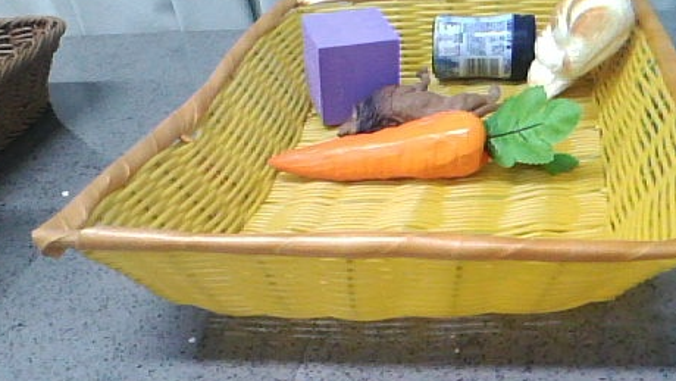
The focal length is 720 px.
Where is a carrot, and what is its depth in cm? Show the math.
Pixel: (441, 144)
Endpoints: (280, 153), (486, 142)
Span in the image = √((486 − 280)² + (153 − 142)²) = 206 px
True span ≈ 13.4 cm
Depth = focal length × true span ÷ span in the image = 720 × 13.4 ÷ 206 = 46.8 cm
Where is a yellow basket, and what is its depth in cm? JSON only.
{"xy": [497, 244], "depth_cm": 28.1}
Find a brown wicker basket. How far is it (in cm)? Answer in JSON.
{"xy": [11, 58], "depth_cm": 54.8}
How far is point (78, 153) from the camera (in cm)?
56.2
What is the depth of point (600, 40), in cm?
46.2
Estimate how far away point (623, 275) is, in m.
0.298
